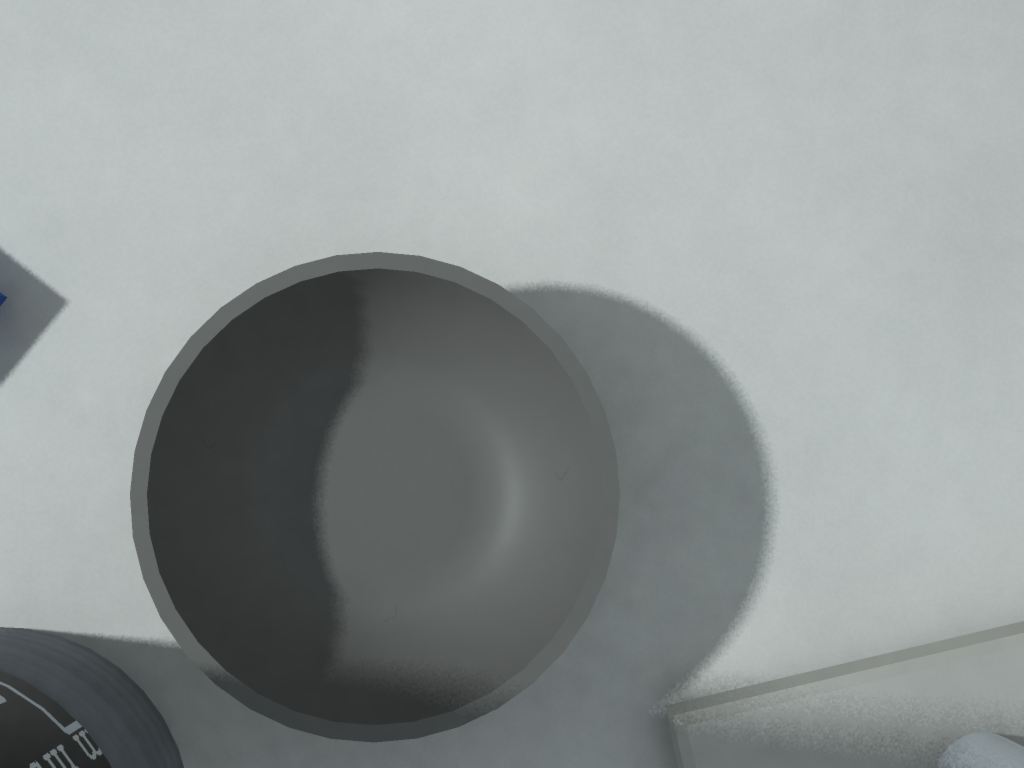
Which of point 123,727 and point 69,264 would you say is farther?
point 69,264

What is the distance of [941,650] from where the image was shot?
25.7cm

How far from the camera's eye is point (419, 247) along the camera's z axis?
271 millimetres

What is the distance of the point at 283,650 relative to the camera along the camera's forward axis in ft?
0.822

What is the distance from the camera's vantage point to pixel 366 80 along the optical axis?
27.3 centimetres

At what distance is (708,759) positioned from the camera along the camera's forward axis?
0.251 metres

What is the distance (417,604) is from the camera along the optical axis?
26.2 centimetres

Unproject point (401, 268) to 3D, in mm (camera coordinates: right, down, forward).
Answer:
(-20, -21, 242)

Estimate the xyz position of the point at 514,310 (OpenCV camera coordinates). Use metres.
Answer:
(0.000, -0.013, 0.242)

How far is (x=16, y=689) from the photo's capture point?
21.8 cm

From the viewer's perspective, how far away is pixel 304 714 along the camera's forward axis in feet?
0.774

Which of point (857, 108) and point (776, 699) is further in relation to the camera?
point (857, 108)

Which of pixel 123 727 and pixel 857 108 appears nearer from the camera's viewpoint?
pixel 123 727

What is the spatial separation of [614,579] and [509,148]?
9.0 centimetres

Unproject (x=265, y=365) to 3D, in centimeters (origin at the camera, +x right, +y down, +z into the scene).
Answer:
(-4.7, -0.4, 25.6)

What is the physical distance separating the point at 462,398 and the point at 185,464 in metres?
0.055

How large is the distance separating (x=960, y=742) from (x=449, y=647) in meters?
0.097

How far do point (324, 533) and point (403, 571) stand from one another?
1.7cm

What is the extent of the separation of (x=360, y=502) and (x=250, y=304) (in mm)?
47

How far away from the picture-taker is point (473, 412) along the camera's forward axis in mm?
264

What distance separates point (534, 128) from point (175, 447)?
96 mm
